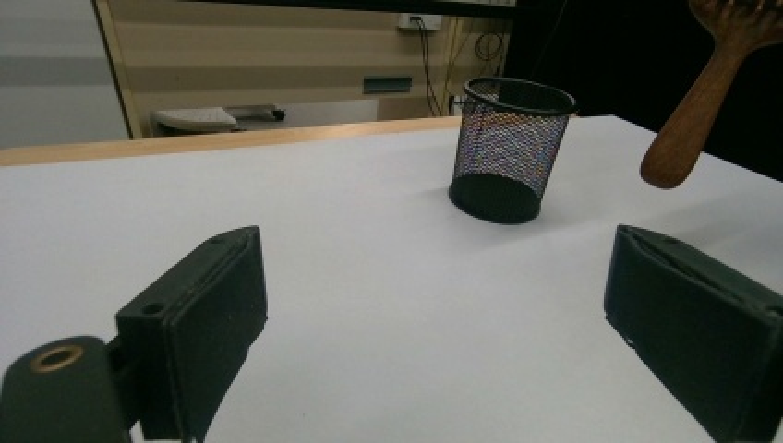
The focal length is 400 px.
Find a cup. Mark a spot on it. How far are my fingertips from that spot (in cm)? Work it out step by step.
Where the fingertips would meet: at (426, 248), depth ≈ 11.4 cm
Cup: at (517, 111), depth ≈ 28.2 cm
Forward = object depth - fingertip depth = 28.2 - 11.4 = 16.8 cm
Right of the fingertips ≈ 7.9 cm
Down from the fingertips ≈ -8.5 cm
Straight-line distance = sqrt(forward^2 + right^2 + down^2) = sqrt(16.8^2 + 7.9^2 + (-8.5)^2) = 20.4 cm
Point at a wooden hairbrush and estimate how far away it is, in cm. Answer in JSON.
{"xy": [743, 23], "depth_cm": 25.0}
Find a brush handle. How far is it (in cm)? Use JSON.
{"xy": [678, 143], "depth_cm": 26.6}
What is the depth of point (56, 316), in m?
0.21
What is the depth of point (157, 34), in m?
1.16
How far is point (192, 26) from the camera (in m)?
1.18
